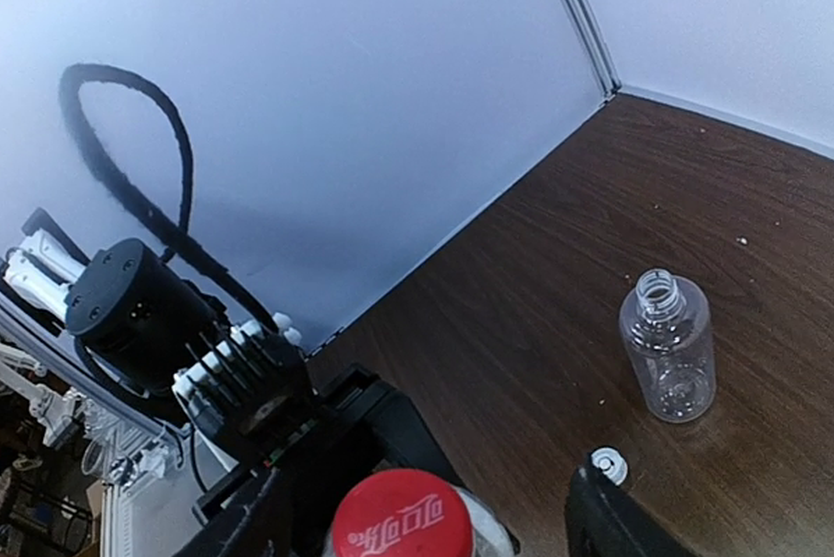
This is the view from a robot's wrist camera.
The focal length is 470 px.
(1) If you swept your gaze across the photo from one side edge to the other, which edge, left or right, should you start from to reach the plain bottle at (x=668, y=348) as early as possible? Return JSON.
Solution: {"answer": "right"}
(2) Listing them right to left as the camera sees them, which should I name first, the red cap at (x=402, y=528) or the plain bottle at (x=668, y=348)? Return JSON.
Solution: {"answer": "the plain bottle"}
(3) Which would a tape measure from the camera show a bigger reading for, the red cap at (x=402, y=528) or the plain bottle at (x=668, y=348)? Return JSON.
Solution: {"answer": "the plain bottle"}
